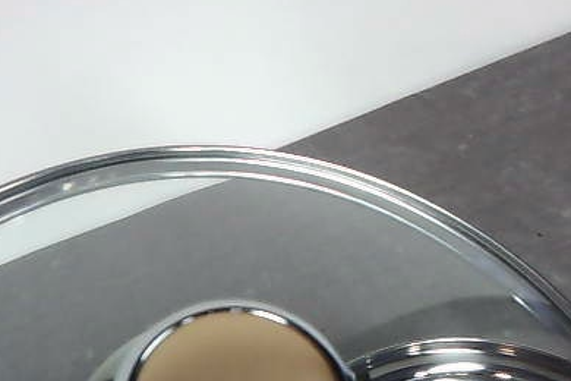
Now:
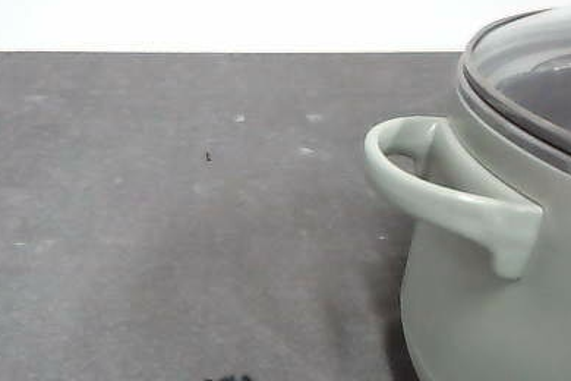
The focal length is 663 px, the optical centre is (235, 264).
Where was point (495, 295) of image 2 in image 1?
out of view
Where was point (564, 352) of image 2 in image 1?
out of view
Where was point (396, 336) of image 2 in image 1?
out of view
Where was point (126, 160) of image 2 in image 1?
out of view
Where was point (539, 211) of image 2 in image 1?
out of view
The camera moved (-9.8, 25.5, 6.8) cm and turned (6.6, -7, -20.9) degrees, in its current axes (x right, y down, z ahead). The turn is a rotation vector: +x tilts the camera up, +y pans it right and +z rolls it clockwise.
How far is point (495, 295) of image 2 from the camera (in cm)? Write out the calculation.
In image 1: out of view, so can't triangulate
Depth ~ 21.2 cm
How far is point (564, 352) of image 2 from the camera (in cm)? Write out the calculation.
In image 1: out of view, so can't triangulate
Depth ~ 19.5 cm
